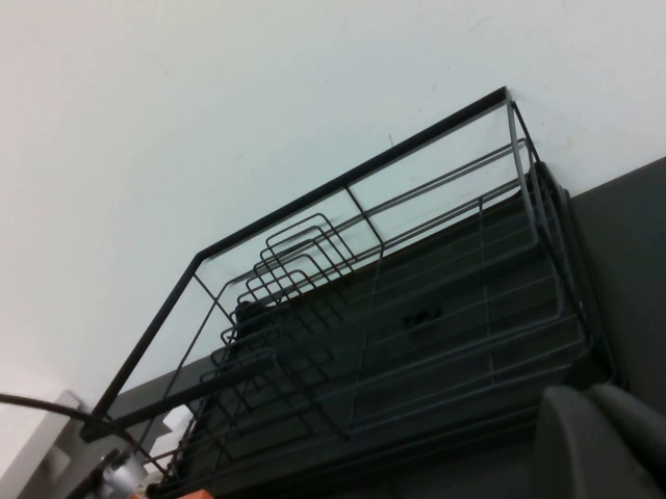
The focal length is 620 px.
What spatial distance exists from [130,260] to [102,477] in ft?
1.004

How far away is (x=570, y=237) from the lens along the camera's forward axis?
1.779 feet

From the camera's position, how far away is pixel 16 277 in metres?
0.850

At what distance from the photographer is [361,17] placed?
59.5cm

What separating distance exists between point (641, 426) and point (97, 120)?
698mm

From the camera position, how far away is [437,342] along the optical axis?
0.530 m

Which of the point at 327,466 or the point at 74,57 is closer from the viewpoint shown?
the point at 327,466

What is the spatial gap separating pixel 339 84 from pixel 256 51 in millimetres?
89

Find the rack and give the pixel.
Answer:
[416, 312]

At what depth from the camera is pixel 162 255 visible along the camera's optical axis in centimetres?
79.0

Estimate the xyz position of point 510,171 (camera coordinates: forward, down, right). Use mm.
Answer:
(651, -90, 193)

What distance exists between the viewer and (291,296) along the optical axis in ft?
2.433

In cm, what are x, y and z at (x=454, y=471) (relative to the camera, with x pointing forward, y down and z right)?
(42.2, 14.3, 8.7)

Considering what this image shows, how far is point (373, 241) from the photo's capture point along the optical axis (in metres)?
0.723

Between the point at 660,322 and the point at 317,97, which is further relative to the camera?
the point at 317,97

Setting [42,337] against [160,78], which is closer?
[160,78]

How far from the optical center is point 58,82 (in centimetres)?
68.4

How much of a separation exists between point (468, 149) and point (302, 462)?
353 millimetres
